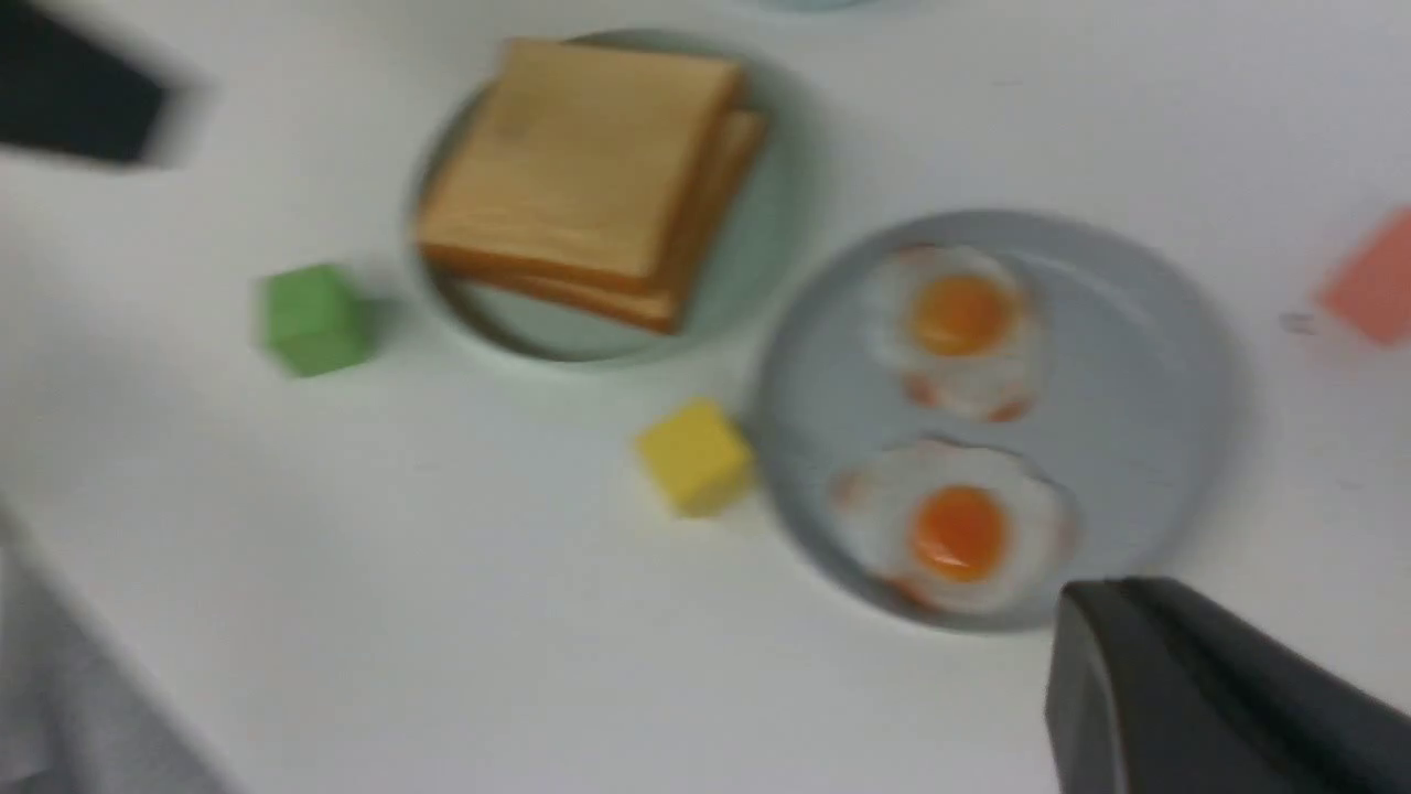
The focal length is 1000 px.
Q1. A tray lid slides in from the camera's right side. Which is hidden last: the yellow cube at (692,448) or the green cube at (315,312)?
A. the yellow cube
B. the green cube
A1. B.

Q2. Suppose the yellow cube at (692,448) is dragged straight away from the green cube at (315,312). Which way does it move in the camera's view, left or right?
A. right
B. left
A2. A.

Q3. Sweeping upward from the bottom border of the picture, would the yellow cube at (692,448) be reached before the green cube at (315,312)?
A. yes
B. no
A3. A.

